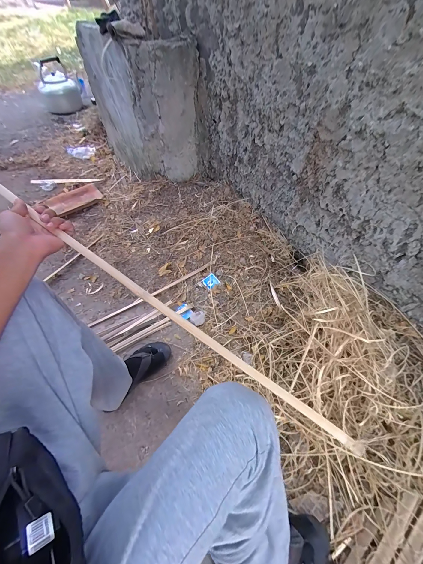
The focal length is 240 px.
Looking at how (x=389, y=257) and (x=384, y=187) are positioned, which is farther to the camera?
(x=389, y=257)

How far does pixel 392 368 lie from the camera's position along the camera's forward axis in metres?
0.69

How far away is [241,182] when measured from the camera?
1.15 meters

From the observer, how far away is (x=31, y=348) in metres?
0.40

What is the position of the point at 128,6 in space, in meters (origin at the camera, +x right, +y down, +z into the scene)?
(-0.410, -1.360, 1.170)

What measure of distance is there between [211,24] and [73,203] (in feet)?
3.37

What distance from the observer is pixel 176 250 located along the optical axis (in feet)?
3.56

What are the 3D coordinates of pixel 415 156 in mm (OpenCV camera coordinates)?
(523, -323, 608)

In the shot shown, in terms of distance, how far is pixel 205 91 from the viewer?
1046 mm

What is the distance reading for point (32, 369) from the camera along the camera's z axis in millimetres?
398

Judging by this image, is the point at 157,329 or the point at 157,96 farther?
the point at 157,96

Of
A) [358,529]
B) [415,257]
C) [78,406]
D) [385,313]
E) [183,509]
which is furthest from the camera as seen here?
[385,313]

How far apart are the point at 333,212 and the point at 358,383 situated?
57.5 cm

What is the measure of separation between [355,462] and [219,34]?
4.788 ft

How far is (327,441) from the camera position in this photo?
2.050ft

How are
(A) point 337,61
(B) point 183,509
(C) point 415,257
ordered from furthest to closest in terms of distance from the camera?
(C) point 415,257 > (A) point 337,61 > (B) point 183,509

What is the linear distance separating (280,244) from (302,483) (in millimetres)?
825

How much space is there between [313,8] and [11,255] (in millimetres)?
939

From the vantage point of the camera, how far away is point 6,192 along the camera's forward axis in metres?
0.44

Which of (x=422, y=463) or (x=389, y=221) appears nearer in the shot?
(x=422, y=463)

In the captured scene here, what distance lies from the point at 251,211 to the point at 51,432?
107.4cm

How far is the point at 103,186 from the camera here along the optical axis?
4.627 ft

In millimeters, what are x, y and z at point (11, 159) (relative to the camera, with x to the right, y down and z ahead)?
(-1328, -815, 1570)
